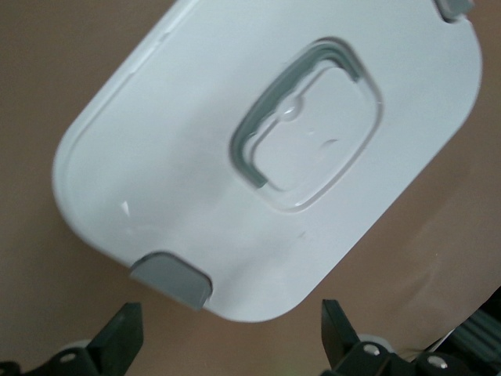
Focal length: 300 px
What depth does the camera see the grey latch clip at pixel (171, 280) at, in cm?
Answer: 22.9
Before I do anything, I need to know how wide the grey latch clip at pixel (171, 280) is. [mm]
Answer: 31
